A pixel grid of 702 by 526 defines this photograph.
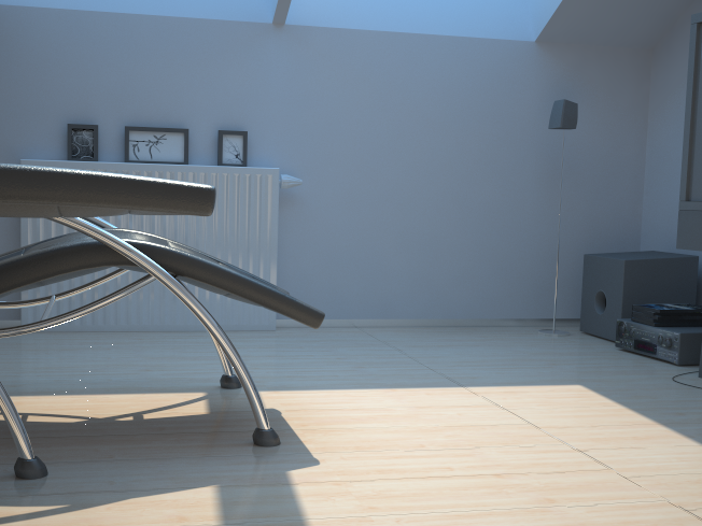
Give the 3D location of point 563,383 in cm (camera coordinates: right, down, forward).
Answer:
(79, 45, 358)

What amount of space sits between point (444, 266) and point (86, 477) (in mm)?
3041

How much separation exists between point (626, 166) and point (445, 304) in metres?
1.26

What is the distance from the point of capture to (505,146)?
505 cm

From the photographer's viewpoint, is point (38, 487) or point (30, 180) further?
point (38, 487)

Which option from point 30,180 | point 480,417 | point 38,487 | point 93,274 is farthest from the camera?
point 93,274

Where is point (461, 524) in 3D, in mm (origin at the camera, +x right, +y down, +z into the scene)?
(231, 548, 1991)

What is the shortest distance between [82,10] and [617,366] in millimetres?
2903

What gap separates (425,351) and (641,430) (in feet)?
4.79

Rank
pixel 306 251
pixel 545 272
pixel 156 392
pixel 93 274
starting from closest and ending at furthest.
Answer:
1. pixel 156 392
2. pixel 93 274
3. pixel 306 251
4. pixel 545 272

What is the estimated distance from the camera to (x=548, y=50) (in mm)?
5069

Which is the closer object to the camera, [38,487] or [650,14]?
[38,487]

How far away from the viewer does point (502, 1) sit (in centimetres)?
512

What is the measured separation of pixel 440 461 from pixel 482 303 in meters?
2.69

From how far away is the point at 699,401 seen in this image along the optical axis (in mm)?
3323

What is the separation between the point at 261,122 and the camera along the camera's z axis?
472 cm

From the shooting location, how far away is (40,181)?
4.94 ft

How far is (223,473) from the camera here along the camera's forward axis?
2.29 m

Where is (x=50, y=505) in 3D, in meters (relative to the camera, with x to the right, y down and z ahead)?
(-0.65, 0.52, 2.02)

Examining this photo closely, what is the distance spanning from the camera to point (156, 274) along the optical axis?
2.46m

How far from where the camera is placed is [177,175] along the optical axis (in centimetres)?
451

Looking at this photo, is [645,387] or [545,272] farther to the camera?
[545,272]

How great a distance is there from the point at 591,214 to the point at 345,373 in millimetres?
2168
